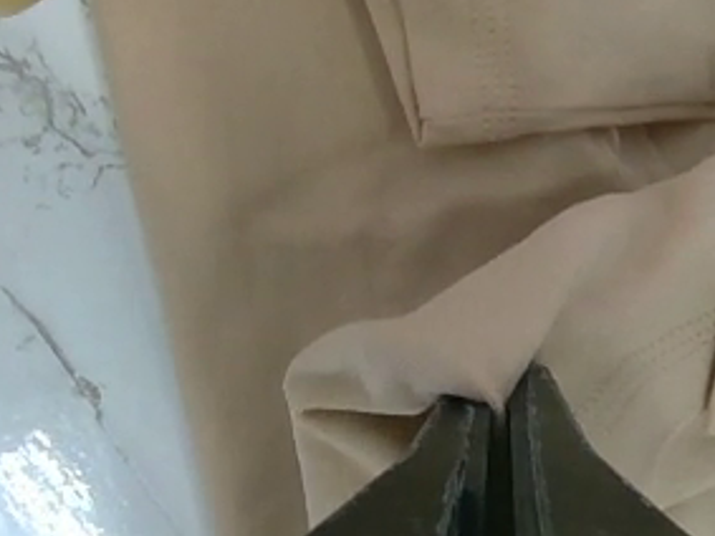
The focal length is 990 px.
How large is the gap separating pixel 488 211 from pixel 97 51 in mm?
87

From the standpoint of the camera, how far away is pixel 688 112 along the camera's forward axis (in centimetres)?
21.7

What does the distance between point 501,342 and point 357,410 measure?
1.25 inches

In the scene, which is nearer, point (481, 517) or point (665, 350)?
point (481, 517)

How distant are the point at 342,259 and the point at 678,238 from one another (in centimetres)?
7.9

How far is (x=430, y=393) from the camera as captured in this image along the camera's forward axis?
0.453 ft

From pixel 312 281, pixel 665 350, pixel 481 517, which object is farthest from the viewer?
pixel 312 281

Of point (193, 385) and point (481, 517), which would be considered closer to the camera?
point (481, 517)

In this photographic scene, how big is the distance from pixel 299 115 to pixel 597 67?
0.06 m

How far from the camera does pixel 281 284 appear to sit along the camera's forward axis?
0.706 ft

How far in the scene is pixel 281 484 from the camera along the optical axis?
22.0 centimetres

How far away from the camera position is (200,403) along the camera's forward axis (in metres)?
0.22

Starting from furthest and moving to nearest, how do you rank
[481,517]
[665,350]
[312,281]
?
[312,281] > [665,350] > [481,517]

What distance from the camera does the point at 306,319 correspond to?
21.7 centimetres

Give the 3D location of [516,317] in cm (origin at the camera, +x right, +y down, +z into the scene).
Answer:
(2.3, 0.7, 14.2)

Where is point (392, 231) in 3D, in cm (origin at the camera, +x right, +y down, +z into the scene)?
(0.8, -0.8, 21.6)

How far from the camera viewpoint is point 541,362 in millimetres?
153

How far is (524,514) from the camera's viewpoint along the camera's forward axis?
3.59 inches

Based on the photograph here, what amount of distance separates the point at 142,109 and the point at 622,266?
105 millimetres

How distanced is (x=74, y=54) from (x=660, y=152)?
0.13m

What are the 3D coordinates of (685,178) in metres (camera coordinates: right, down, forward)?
(0.058, -0.016, 0.168)

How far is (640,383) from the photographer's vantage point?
0.561ft
